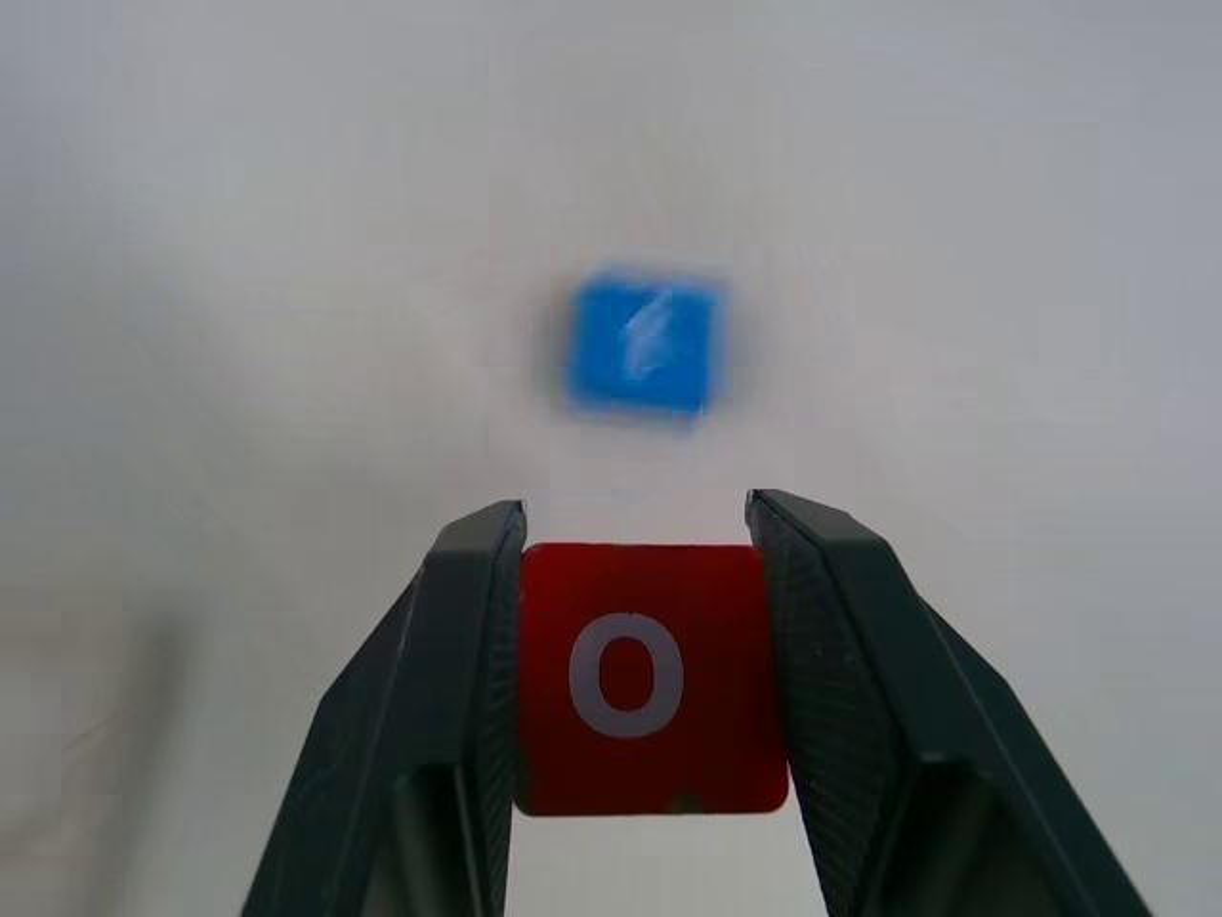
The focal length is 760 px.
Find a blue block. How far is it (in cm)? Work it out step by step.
Pixel: (642, 348)
Edge pixels: (575, 334), (713, 350)
Span in pixels = sqrt((713 - 575)**2 + (350 - 334)**2) = 139 px
Real span ~ 3.4 cm
Depth = focal length * real span / span in pixels = 760 * 3.4 / 139 = 18.6 cm
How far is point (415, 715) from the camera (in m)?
0.061
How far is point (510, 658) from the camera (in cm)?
8.1
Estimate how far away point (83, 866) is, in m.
0.146
